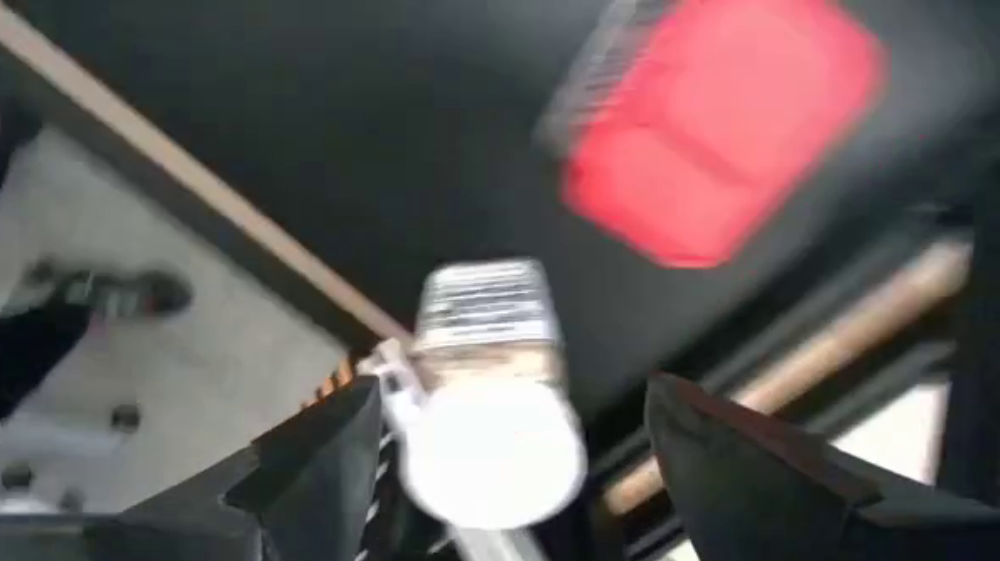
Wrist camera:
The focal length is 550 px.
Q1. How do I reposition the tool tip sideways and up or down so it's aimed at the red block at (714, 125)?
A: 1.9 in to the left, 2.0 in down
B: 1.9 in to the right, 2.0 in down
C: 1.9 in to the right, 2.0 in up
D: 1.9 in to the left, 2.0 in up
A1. C

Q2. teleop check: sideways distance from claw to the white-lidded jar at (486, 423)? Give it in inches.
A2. 0.2 in to the left

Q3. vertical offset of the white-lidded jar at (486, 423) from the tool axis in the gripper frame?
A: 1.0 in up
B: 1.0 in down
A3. B

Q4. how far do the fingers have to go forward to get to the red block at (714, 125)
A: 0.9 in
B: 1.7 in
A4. B

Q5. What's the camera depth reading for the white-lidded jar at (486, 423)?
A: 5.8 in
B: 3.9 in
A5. A

